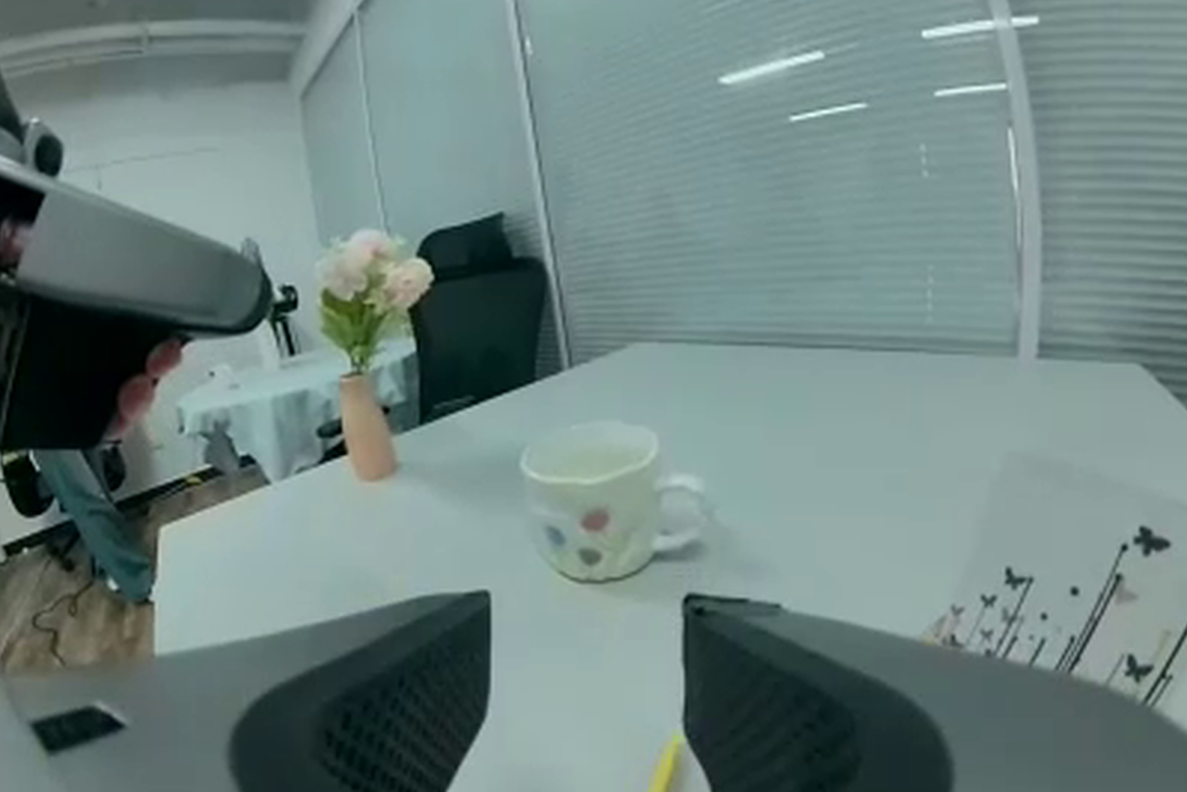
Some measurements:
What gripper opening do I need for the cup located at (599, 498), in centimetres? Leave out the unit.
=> 9.6
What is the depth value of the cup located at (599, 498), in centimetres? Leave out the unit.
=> 27.9
